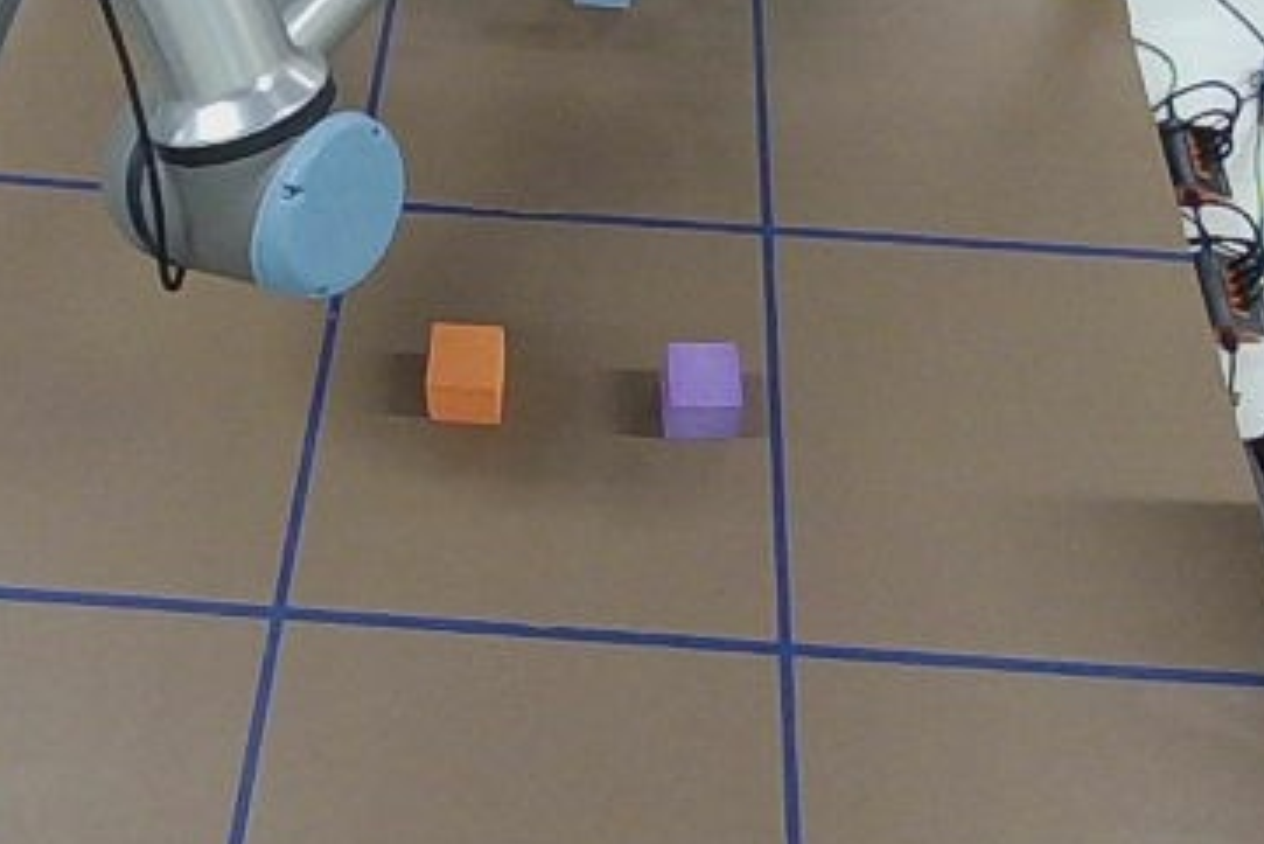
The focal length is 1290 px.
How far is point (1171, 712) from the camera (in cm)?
97.6
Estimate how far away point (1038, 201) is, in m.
1.25
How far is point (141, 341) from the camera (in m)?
1.16
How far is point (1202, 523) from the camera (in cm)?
106.3
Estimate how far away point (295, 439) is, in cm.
110.5
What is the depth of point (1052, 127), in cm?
130.4
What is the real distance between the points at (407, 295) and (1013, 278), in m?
0.56
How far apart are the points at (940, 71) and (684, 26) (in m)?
0.27
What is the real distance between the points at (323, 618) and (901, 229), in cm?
64.1
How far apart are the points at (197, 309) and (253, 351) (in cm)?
6.9
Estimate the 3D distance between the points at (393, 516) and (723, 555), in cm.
27.0
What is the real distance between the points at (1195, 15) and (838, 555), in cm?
90.7
